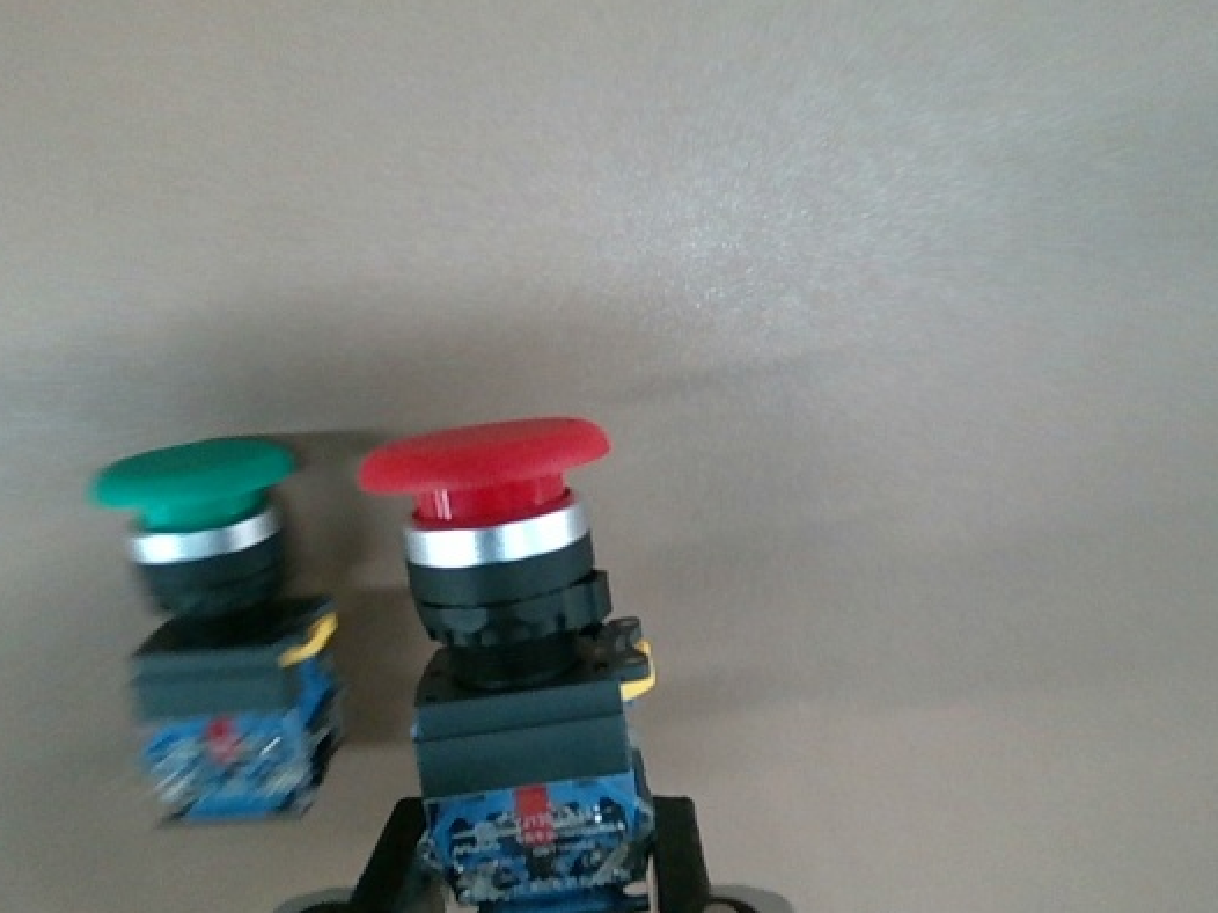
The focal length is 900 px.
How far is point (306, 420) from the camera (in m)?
0.20
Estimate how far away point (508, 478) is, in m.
0.13
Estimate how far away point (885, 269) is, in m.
0.20
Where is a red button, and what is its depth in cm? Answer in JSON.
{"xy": [492, 473], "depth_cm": 13.3}
